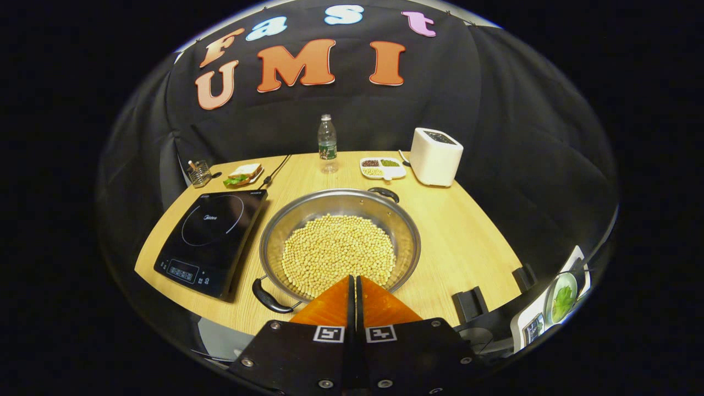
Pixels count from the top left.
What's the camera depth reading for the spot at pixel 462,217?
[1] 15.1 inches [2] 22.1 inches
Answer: 1
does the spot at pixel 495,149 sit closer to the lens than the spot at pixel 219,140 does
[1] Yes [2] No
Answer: 1
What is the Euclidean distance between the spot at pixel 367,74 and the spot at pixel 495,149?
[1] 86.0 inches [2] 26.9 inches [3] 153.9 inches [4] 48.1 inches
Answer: 2
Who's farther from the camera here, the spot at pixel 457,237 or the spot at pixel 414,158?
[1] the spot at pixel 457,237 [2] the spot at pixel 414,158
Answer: 2
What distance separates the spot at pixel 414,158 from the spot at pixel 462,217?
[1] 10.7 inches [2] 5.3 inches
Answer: 1
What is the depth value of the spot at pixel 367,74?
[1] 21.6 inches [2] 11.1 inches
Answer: 1
